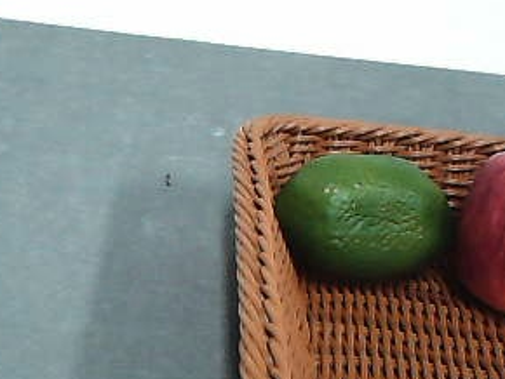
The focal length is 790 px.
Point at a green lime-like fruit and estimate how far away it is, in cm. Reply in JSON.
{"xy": [364, 218], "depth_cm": 34.1}
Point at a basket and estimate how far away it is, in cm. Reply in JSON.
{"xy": [333, 353], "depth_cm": 32.5}
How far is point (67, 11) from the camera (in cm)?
71.2
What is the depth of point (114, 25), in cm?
71.8
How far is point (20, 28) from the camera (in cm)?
70.2
